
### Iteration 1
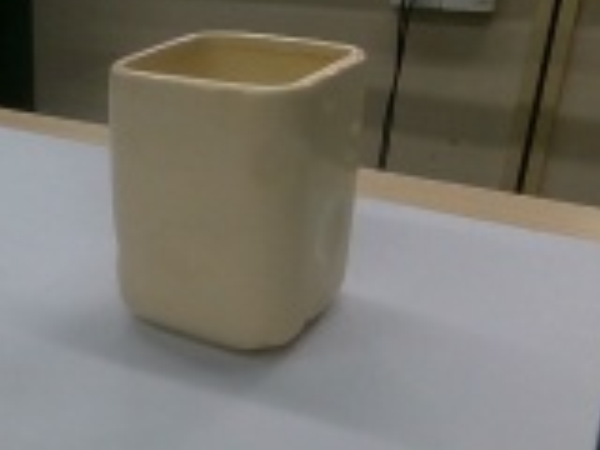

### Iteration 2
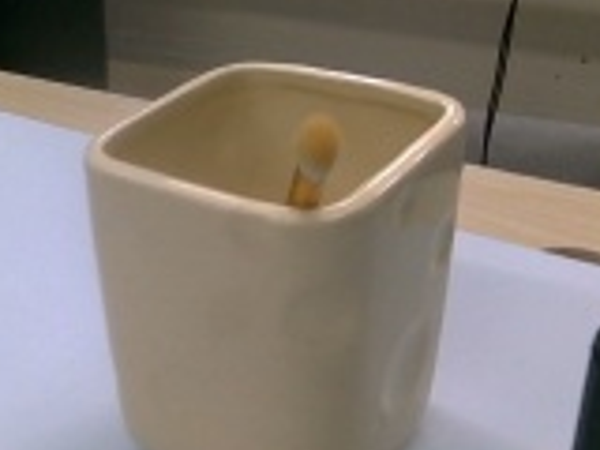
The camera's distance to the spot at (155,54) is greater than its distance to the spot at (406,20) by 269 millimeters.
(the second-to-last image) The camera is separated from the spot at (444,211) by 532 millimeters.
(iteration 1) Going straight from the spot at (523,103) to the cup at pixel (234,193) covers 1314 millimeters.
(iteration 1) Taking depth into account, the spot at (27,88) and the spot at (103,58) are 288 millimeters apart.
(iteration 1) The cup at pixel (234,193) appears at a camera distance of 297 millimeters.
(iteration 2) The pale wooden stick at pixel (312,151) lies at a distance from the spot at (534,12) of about 1337 millimeters.
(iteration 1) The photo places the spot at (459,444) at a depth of 293 millimeters.
